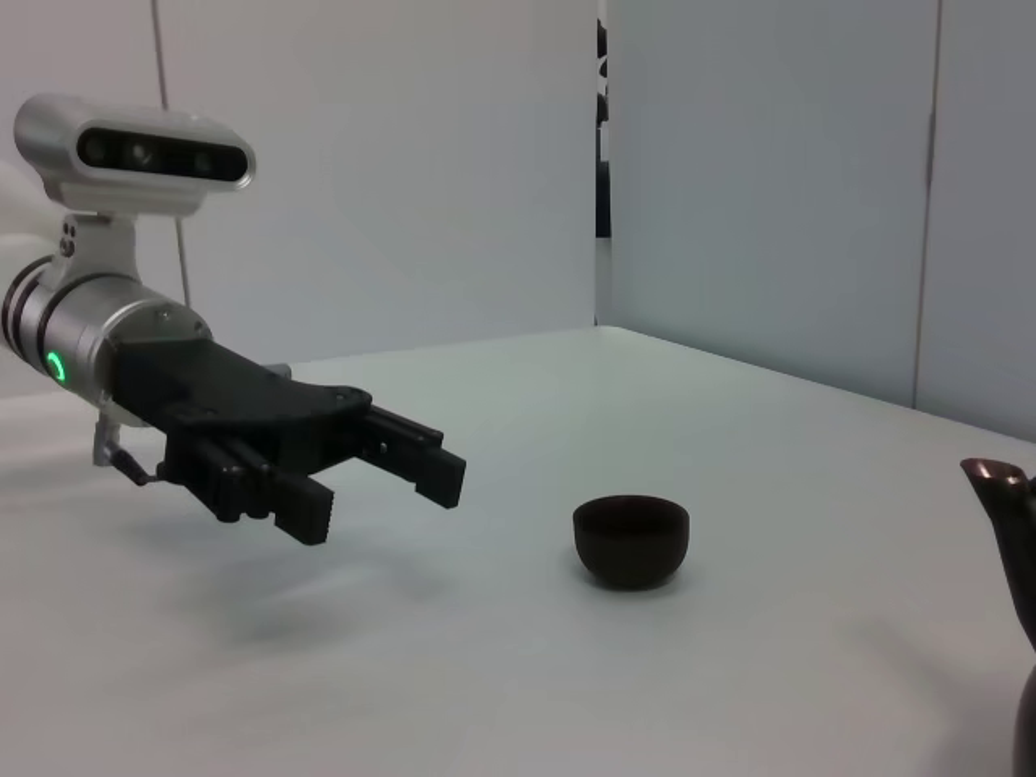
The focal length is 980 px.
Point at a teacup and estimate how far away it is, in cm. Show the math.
Pixel: (632, 541)
Edges: (575, 543), (688, 543)
Size in the image = 688 − 575 = 113 px
True size ≈ 4.9 cm
Distance from the camera = focal length × true size ÷ size in the image = 980 × 4.9 ÷ 113 = 42.5 cm
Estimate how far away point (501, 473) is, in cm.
57.6
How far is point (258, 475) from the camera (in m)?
0.352
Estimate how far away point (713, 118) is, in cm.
83.9
